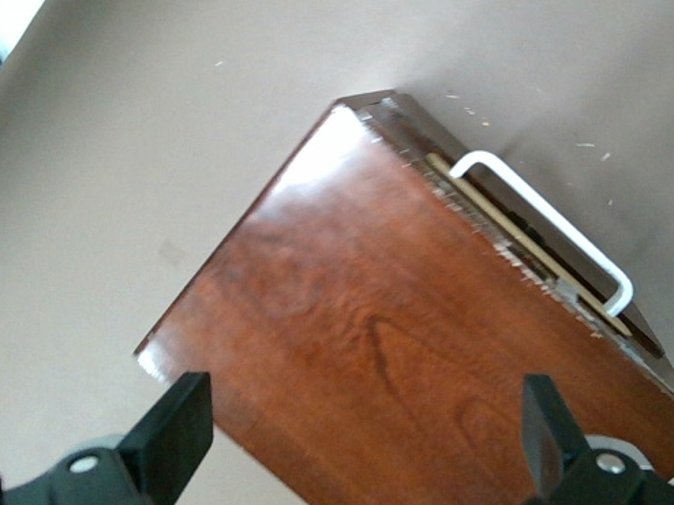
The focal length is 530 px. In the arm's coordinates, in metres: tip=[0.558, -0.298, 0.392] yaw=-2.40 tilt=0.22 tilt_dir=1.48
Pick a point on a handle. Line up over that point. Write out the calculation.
Handle: pixel (493, 161)
Spot straight below the gripper: (431, 215)
Gap right in the image ≈ 0.039 m
Gap up in the image ≈ 0.026 m
Image right, in the arm's axes = (cos(yaw), sin(yaw)) = (cos(-2.40), sin(-2.40)) = (-0.737, -0.675)
Image up, in the arm's axes = (-sin(yaw), cos(yaw)) = (0.675, -0.737)
Move = gap right * image right + gap up * image up = 0.039 * (-0.737, -0.675) + 0.026 * (0.675, -0.737) = (-0.011, -0.045) m
New position = tip + move = (0.558, -0.298) + (-0.011, -0.045) = (0.547, -0.343) m
Distance to move = sqrt((-0.011)^2 + (-0.045)^2) = 0.046 m
Lined up already (within 0.02 m)? 0.046 >= 0.02, so no
